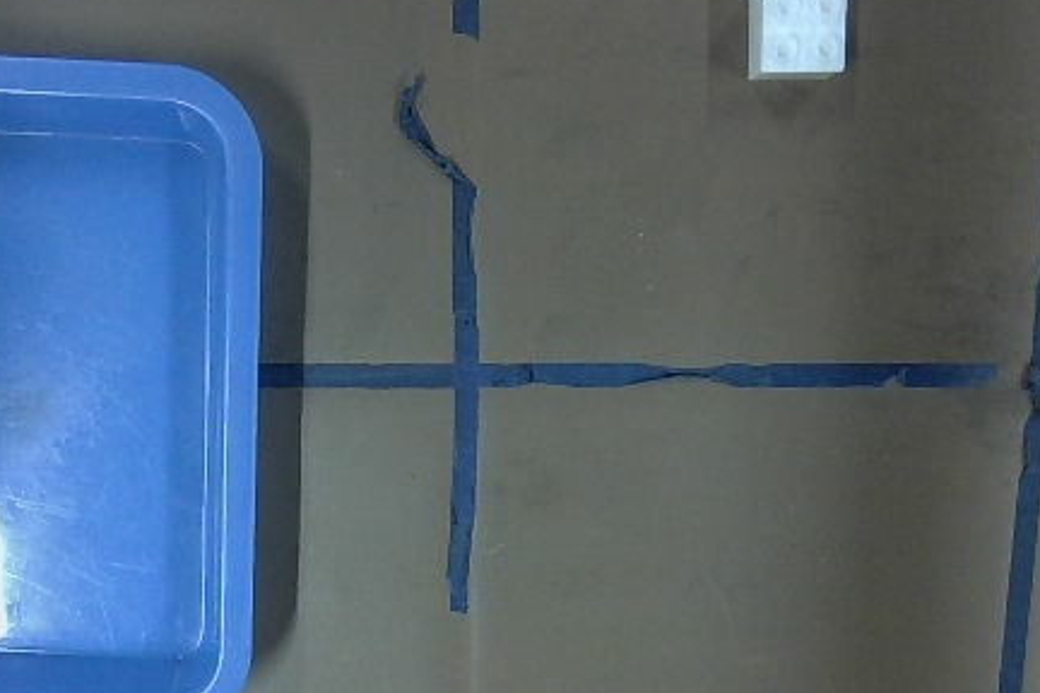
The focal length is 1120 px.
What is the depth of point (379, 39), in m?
0.44
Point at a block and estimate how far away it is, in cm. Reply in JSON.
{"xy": [798, 25], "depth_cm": 42.0}
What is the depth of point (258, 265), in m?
0.42
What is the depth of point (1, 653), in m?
0.48
